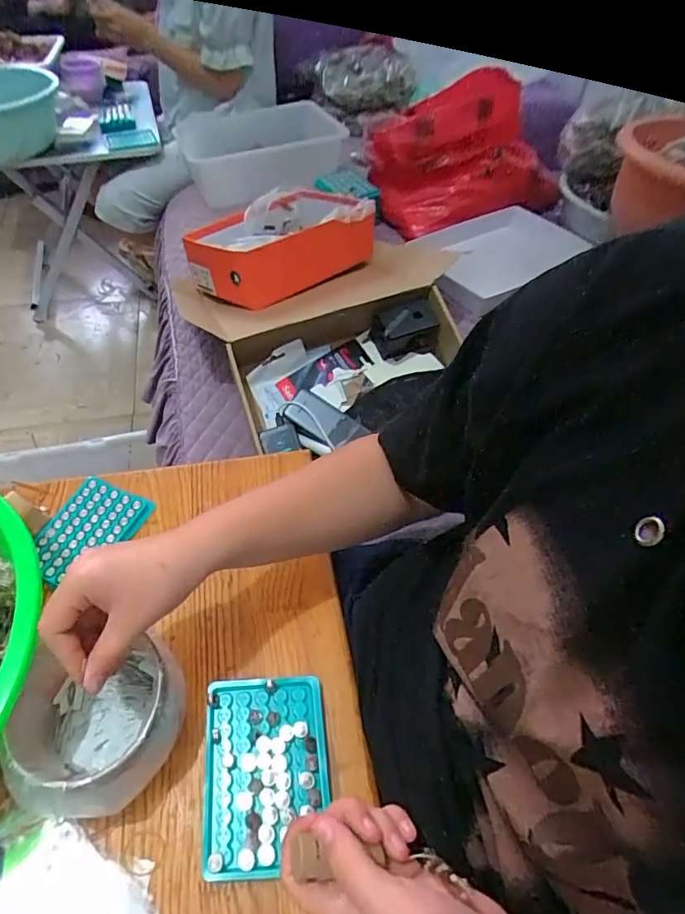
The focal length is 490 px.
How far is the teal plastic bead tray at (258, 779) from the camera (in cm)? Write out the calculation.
Edges: (264, 678), (264, 881)
Actual size ≈ 15.9 cm
Size in the image = 881 - 678 = 203 px
Distance = focal length · actual size / size in the image = 490 · 15.9 / 203 = 38.4 cm
